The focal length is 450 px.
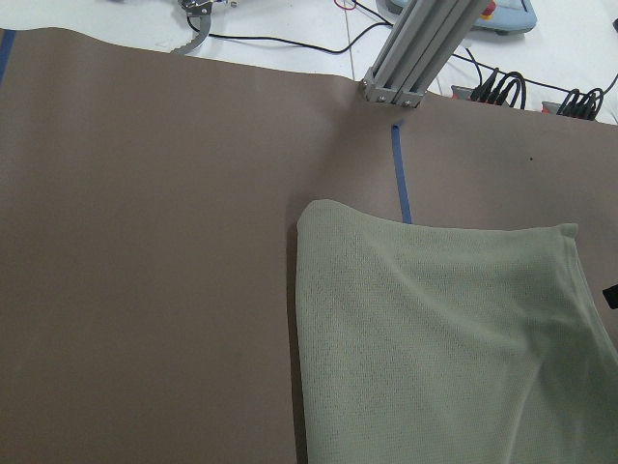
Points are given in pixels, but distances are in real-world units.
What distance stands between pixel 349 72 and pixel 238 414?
523 millimetres

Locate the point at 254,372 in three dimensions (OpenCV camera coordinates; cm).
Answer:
(-4.5, 11.2, 36.4)

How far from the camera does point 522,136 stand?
0.57 m

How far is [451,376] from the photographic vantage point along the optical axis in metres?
0.41

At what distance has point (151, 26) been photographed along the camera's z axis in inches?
24.19

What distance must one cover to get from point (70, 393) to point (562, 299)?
473mm

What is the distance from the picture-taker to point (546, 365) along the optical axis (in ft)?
1.44

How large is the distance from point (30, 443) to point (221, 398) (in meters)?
0.13

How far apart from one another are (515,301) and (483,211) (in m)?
0.10

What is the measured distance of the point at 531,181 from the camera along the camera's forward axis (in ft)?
1.78

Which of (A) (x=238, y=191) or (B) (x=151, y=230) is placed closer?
(B) (x=151, y=230)

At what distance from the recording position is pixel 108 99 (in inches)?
17.03

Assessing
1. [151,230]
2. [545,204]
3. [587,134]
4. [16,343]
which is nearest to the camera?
[16,343]

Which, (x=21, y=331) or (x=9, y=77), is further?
(x=9, y=77)

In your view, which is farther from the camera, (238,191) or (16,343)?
(238,191)

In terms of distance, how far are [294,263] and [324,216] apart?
6.0cm

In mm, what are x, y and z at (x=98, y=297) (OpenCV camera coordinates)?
(-168, 50, 356)

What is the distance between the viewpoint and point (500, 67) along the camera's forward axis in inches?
31.01

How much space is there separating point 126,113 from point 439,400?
0.39 m

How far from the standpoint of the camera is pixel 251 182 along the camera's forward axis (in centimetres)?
43.7

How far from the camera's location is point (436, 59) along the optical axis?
46.6 centimetres

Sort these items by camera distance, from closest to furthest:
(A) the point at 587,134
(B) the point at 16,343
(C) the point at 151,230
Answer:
(B) the point at 16,343 → (C) the point at 151,230 → (A) the point at 587,134

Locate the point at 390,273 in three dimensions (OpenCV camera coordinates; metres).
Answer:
(0.079, 0.037, 0.436)
